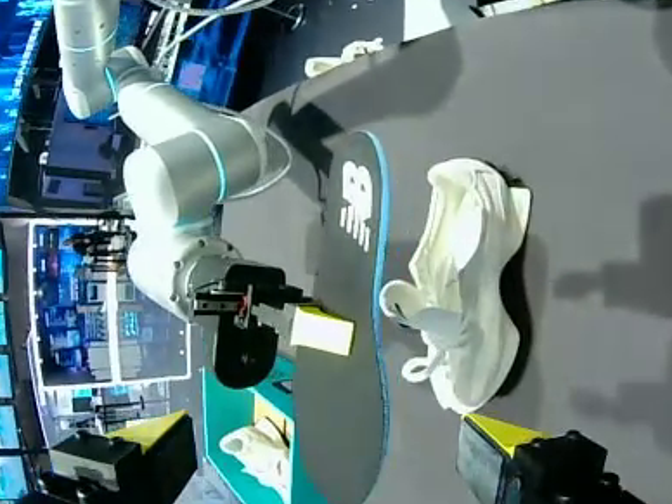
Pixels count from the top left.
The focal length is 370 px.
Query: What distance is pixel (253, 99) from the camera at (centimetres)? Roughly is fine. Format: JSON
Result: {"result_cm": 251}
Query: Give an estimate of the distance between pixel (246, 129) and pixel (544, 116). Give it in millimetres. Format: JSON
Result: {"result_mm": 364}
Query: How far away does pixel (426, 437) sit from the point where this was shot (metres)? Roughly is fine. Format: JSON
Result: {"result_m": 0.47}
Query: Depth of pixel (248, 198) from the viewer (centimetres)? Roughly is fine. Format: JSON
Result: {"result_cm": 90}
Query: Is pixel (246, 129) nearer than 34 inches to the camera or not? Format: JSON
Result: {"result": true}
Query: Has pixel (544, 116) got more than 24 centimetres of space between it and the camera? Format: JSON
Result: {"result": true}
